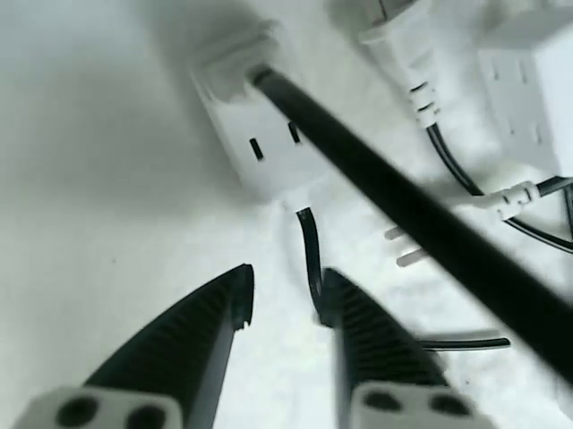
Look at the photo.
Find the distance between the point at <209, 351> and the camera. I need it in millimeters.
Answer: 91 mm
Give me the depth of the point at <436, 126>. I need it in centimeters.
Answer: 13.4 cm
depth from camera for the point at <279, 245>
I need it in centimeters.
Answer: 14.4 cm
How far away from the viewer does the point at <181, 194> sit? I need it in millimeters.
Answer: 135 mm
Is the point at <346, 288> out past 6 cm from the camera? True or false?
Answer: true
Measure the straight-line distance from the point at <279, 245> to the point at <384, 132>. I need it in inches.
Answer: 2.1 in
